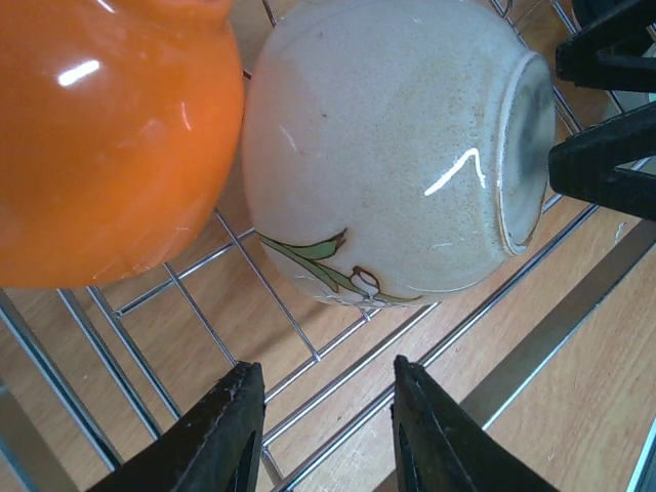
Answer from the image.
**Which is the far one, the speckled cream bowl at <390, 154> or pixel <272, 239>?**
Pixel <272, 239> is the farther one.

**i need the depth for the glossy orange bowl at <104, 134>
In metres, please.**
Looks like 0.077 metres.

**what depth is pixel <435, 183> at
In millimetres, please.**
Depth: 100 millimetres.

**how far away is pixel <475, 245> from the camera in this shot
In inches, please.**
About 4.3 inches from the camera.

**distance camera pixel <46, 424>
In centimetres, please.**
About 16.3 centimetres from the camera.

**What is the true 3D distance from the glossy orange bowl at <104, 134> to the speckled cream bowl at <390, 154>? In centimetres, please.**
It comes to 6.3 centimetres.

